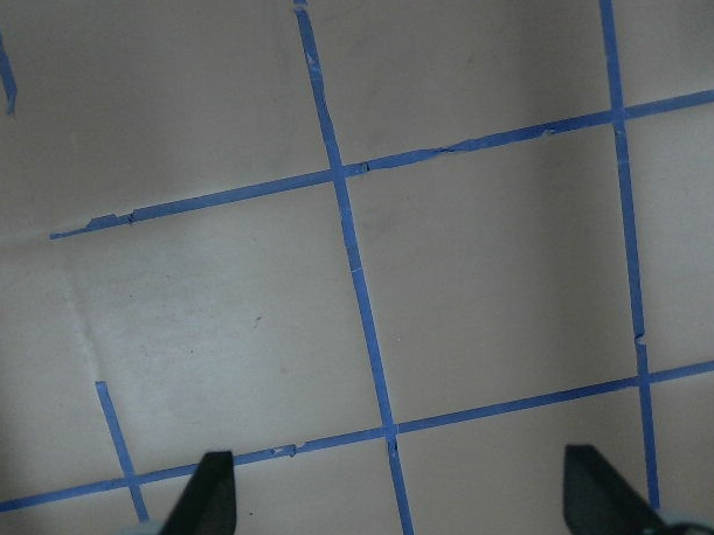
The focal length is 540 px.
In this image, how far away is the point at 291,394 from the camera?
1.636 feet

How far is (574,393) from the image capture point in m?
0.50

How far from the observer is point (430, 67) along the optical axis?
44.2cm

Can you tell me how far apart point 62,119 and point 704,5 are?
20.87 inches

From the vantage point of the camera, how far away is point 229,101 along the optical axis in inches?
17.48

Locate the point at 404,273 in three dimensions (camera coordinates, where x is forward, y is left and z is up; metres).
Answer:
(0.477, -0.042, -0.006)

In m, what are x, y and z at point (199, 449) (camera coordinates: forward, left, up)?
(0.508, 0.147, -0.170)

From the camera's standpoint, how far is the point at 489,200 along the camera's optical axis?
18.32 inches

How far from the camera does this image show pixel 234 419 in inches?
19.79

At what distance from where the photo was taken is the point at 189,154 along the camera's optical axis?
17.80 inches

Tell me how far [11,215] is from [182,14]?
223 mm

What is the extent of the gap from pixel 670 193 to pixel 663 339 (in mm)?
133

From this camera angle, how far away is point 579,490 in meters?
0.14

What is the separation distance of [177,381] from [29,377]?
0.435 ft

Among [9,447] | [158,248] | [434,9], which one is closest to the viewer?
[434,9]

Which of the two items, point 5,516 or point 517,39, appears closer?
point 517,39

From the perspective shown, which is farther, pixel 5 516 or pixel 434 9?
pixel 5 516

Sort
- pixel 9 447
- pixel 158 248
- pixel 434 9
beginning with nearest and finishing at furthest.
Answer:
pixel 434 9
pixel 158 248
pixel 9 447

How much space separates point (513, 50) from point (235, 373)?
1.196 feet

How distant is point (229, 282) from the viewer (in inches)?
18.72

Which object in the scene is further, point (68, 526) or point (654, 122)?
point (68, 526)

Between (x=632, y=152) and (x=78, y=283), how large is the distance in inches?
19.23

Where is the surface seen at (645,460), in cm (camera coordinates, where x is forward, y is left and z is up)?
(52.0, -27.6, -18.5)
